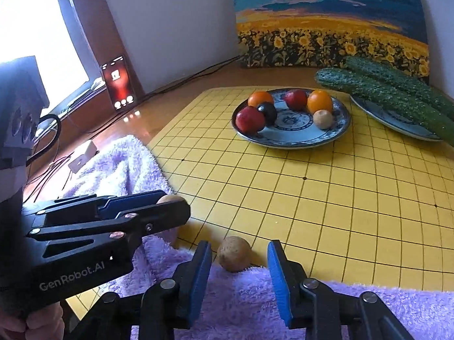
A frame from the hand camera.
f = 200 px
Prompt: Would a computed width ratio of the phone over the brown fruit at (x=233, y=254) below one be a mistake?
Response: yes

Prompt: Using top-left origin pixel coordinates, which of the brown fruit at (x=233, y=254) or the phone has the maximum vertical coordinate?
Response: the brown fruit

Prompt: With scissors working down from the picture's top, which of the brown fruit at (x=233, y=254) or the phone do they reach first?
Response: the phone

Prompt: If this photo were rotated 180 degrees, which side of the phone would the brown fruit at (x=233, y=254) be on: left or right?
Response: left

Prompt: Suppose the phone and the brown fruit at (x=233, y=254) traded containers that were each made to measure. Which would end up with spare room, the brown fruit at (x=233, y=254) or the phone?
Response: the brown fruit

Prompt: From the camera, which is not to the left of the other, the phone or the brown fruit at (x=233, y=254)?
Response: the brown fruit

